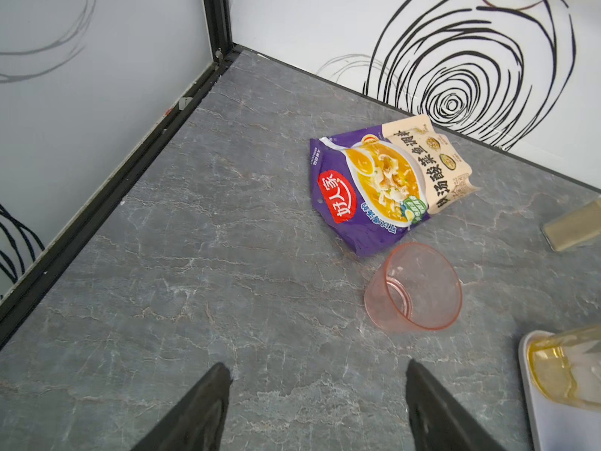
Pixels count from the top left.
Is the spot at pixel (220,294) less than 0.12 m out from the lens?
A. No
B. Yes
A
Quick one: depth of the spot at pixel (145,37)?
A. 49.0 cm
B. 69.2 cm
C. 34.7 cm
C
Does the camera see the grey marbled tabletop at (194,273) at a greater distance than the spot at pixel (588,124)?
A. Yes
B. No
B
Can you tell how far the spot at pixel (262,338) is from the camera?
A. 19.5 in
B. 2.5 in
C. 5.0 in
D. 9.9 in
D
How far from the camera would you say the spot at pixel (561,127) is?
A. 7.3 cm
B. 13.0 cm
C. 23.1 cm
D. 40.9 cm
D
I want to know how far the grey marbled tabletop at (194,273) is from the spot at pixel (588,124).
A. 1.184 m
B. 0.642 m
B
